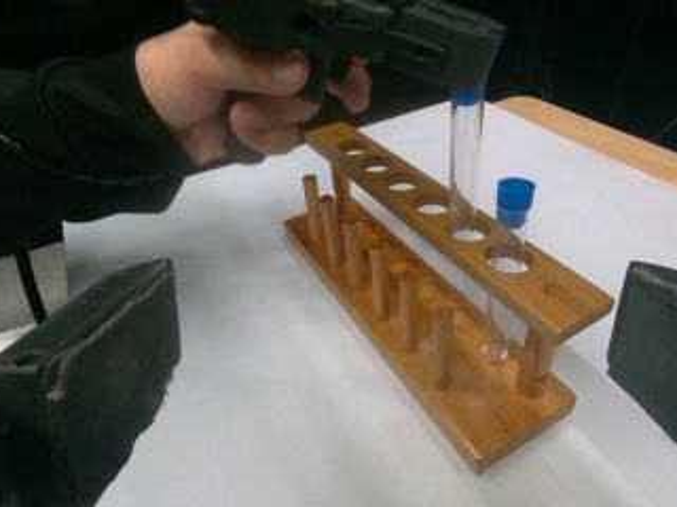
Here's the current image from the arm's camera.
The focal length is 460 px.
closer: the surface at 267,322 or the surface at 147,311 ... The surface at 147,311.
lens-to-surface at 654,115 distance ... 134 centimetres.
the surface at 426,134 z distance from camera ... 53 centimetres.
